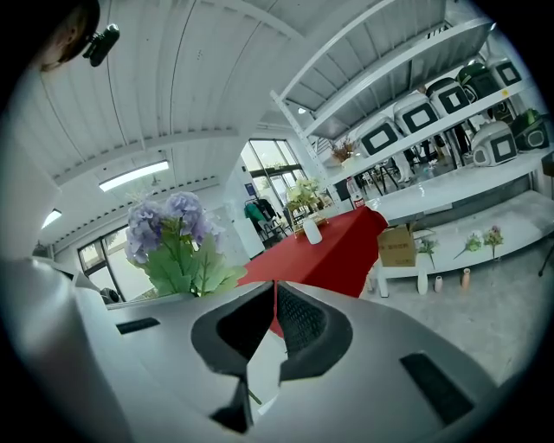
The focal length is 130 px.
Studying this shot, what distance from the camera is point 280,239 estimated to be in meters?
3.917

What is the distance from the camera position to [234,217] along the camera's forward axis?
3647 millimetres

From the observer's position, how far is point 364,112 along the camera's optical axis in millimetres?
853

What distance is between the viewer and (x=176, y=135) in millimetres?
1587

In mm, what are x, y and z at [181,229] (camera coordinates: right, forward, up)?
(-115, 137, -14)

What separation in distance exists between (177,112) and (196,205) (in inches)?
90.14

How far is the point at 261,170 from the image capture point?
499.5 cm

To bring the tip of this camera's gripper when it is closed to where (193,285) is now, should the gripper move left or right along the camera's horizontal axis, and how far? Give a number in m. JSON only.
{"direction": "left", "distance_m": 0.097}

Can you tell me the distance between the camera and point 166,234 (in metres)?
0.129

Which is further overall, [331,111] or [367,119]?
[367,119]

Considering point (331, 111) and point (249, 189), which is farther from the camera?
point (249, 189)

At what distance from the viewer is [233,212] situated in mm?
3693

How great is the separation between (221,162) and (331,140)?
2811 mm

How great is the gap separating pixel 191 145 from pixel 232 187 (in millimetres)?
1968

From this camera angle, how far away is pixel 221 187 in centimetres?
376.4

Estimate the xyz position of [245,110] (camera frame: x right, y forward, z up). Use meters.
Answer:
(-0.546, 1.866, 1.885)

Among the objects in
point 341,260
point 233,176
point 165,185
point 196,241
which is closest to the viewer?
point 196,241

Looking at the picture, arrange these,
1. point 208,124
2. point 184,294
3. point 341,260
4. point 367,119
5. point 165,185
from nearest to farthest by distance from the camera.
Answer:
point 184,294, point 341,260, point 367,119, point 208,124, point 165,185

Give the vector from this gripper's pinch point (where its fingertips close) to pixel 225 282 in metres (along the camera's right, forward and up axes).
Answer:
(-0.057, 0.040, -0.027)

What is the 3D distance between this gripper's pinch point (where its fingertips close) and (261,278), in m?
0.424

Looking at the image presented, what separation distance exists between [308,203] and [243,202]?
11.819 feet

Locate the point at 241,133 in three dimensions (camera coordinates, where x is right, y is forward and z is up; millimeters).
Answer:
(-712, 2297, 1690)

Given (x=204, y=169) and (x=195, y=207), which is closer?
(x=195, y=207)

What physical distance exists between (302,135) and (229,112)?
171.6 cm

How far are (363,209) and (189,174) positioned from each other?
3620 mm

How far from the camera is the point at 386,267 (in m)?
0.856

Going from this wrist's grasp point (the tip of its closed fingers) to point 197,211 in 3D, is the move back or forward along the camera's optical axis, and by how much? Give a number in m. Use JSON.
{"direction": "forward", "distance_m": 0.039}
